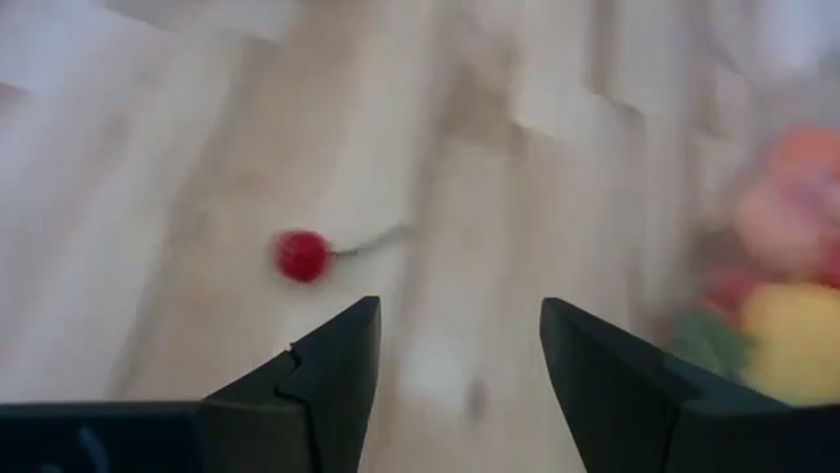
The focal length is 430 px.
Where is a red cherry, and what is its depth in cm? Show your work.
Location: (302, 250)
Opposite edges: (274, 256), (332, 256)
Size in pixels = 332 - 274 = 58 px
Physical size ≈ 2.5 cm
Distance = focal length * physical size / size in pixels = 430 * 2.5 / 58 = 18.5 cm
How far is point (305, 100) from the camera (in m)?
0.222
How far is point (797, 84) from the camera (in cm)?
34.3
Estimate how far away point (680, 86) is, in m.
0.305
